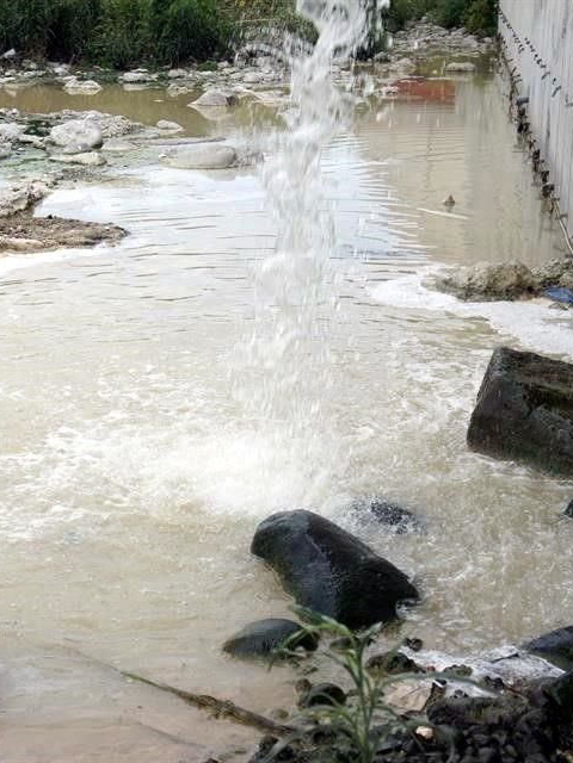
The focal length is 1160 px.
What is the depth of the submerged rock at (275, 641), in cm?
446.1
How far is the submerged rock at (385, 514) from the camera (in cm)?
563.3
